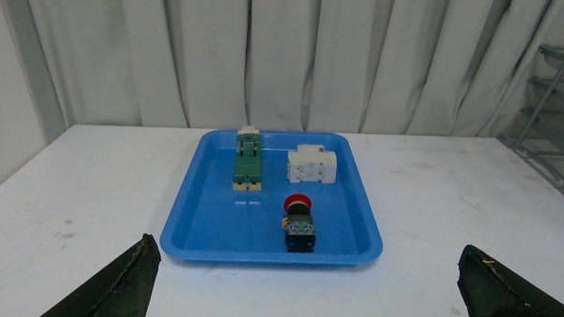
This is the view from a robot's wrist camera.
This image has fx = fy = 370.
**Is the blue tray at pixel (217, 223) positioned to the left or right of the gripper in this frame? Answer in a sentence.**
From the hand's current position, the blue tray at pixel (217, 223) is to the left.

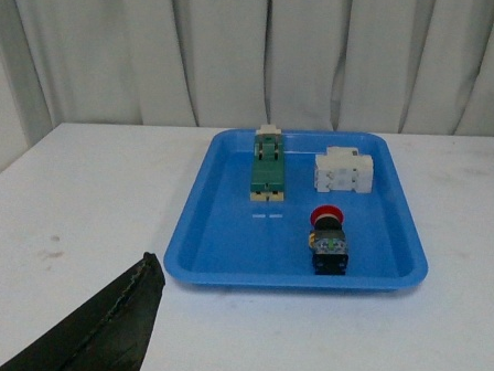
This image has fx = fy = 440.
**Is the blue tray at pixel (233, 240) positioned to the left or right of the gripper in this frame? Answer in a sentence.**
From the hand's current position, the blue tray at pixel (233, 240) is to the left.

